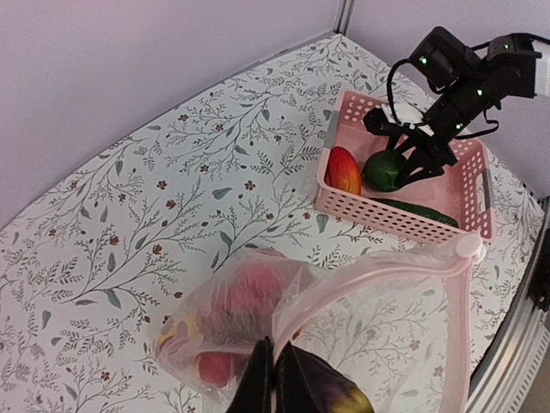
(1) Less than 94 centimeters between the lens and the spot at (394, 315)?
Solution: yes
(2) Is the spot at (287, 123) at less than 33 centimeters from the camera?
Solution: no
(3) Looking from the camera, how much further away is the spot at (341, 45) than the spot at (74, 233)? A rough figure will do.
Solution: 27 centimeters
(4) What's the camera depth reading for the spot at (391, 45)? A rough figure will do.
Solution: 65 centimeters
(5) depth from camera for the spot at (176, 93)
A rough figure will do.
Solution: 52 centimeters
(6) What distance is the spot at (219, 20) from the camera at? A rough figure will do.
Solution: 46 centimeters
